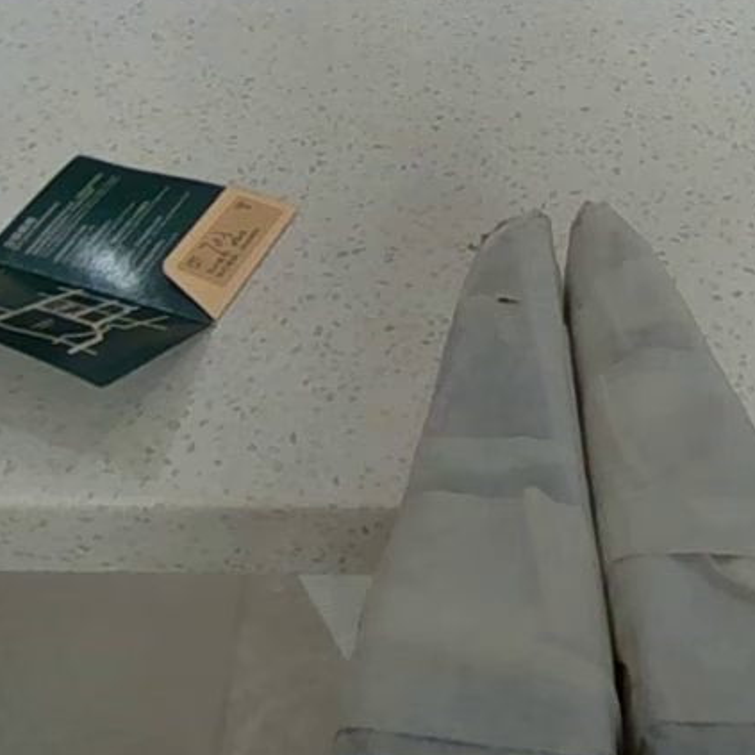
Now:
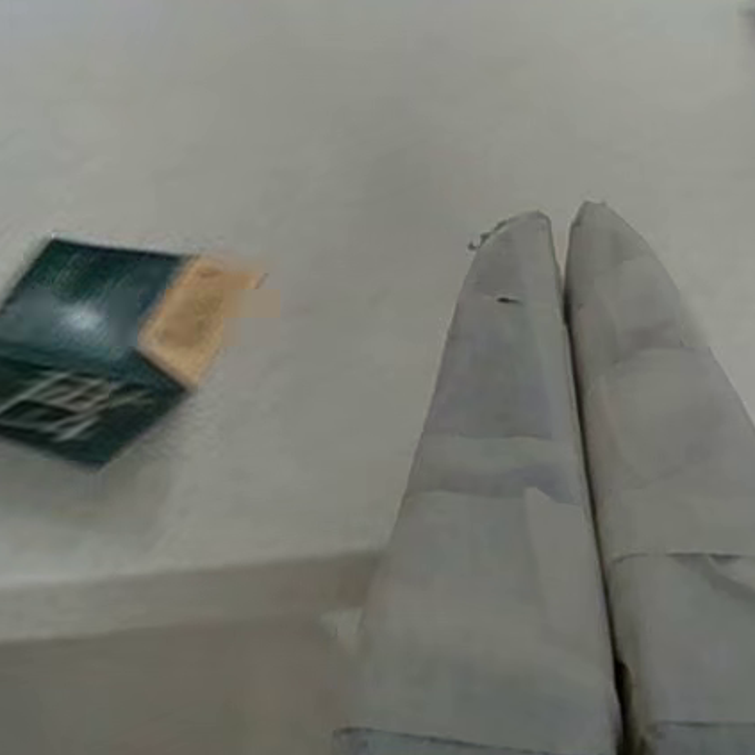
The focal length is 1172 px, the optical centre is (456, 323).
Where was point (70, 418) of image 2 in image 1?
[81, 333]
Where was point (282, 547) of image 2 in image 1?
[293, 493]
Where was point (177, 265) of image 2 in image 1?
[206, 193]
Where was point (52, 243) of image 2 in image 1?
[77, 160]
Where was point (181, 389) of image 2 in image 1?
[198, 319]
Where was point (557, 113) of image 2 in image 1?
[626, 81]
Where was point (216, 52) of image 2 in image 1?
out of view
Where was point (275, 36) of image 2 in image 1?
out of view
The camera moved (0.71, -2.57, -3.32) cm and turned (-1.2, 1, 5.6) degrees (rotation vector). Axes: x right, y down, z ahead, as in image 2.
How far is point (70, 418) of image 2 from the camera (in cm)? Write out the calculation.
In image 1: (81, 333)
Lens distortion: small
With the camera's turn undone = (81, 333) rotated by (1.2, -1, -5.6) degrees = (60, 346)
Shift in y = 346 - 418 = -72 px
Pixels from centre = 346 - 323 = 23 px
Depth = (focal length · move down - pixels from centre · move ahead) / shift = (1172 · (-2.57) - 23 · (-3.32)) / (-72) = (-3012.04 - (-76.36)) / (-72) = -2935.68 / (-72) = 40.8 cm
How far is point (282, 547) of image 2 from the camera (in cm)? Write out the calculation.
In image 1: (293, 493)
Lens distortion: small
With the camera's turn undone = (293, 493) rotated by (1.2, -1, -5.6) degrees = (289, 484)
Shift in y = 484 - 547 = -63 px
Pixels from centre = 484 - 323 = 161 px
Depth = (focal length · move down - pixels from centre · move ahead) / shift = (1172 · (-2.57) - 161 · (-3.32)) / (-63) = (-3012.04 - (-534.52)) / (-63) = -2477.52 / (-63) = 39.3 cm
